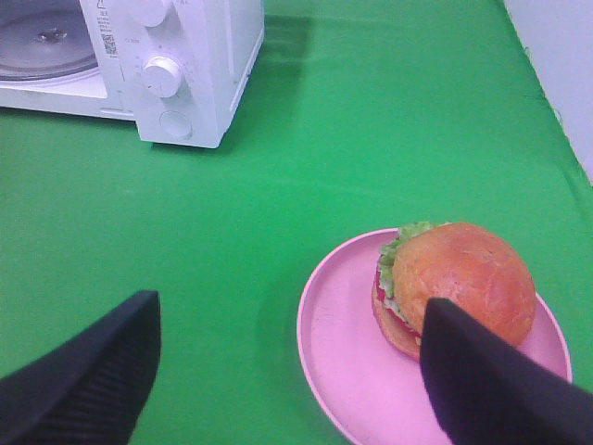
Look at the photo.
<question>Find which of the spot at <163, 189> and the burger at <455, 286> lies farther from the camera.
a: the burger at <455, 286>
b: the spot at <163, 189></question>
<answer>b</answer>
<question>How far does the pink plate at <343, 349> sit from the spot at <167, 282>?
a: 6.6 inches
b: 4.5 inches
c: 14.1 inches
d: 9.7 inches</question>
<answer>a</answer>
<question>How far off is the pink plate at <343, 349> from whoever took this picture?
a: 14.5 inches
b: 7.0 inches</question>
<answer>a</answer>
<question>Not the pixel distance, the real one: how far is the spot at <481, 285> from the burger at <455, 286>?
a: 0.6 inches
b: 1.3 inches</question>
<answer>a</answer>
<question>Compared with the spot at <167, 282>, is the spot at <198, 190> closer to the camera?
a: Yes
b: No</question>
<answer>b</answer>
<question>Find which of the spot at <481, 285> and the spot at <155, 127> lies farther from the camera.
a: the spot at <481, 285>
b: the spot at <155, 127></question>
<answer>b</answer>
